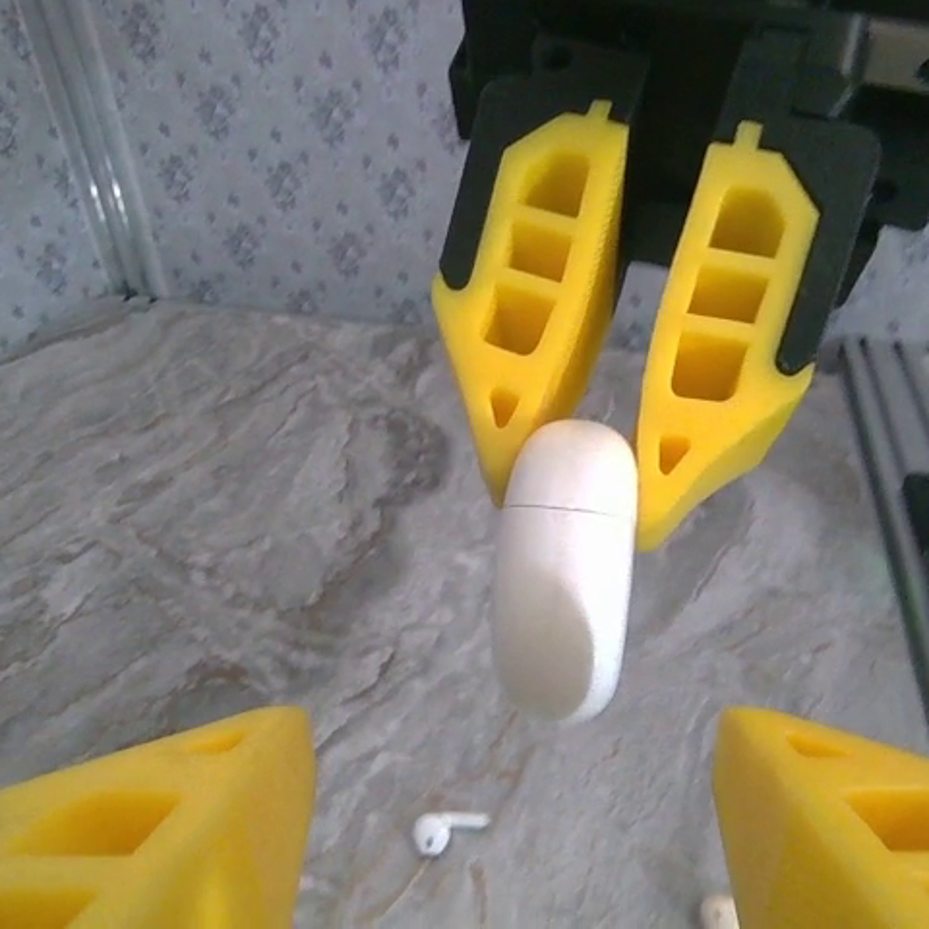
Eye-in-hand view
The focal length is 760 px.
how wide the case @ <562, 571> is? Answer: 2.0 cm
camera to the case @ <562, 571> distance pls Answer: 10.7 cm
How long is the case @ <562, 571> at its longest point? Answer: 4.5 cm
